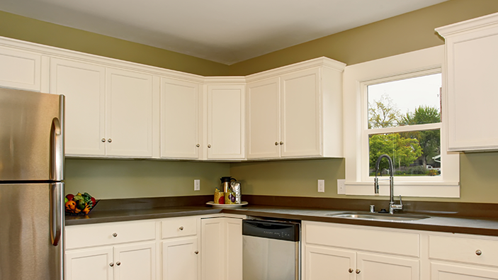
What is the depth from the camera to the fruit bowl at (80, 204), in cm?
329.5
